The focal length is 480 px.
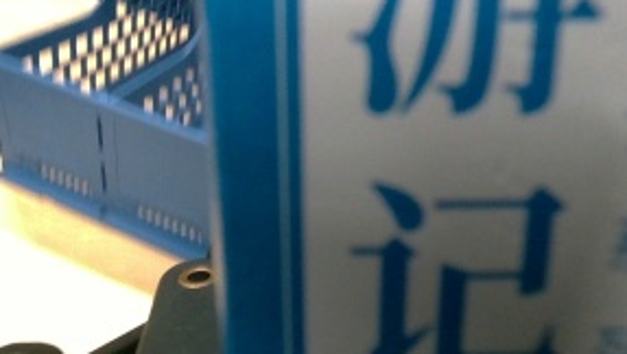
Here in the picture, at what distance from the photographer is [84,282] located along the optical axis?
0.947 feet

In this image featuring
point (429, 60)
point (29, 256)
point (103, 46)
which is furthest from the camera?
point (103, 46)

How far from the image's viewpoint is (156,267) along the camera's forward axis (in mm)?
307

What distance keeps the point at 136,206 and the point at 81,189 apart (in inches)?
1.69

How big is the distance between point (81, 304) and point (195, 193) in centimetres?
9.0

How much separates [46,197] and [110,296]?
96 mm

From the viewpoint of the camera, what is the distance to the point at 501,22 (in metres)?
0.039

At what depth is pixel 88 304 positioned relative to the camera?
27.9 centimetres

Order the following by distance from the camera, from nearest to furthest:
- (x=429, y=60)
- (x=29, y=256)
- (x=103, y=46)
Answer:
(x=429, y=60), (x=29, y=256), (x=103, y=46)

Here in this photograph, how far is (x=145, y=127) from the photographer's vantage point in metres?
0.272

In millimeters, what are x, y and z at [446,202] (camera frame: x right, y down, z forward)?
(12, 2, 43)

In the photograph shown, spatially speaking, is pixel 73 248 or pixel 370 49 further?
pixel 73 248

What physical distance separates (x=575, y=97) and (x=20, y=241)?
33.6 centimetres

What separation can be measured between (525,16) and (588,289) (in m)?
0.026

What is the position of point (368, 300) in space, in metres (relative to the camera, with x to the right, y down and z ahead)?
(0.005, 0.012, 0.046)

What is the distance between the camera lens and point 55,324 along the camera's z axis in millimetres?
266

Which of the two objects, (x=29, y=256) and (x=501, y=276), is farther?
(x=29, y=256)

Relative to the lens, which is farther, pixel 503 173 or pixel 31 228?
pixel 31 228

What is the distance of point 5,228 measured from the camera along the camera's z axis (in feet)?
1.005

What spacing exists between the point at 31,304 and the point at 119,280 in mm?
47

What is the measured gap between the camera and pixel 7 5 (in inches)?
20.59

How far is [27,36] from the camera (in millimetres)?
307

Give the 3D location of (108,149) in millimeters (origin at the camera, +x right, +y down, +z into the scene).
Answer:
(-126, -17, 293)
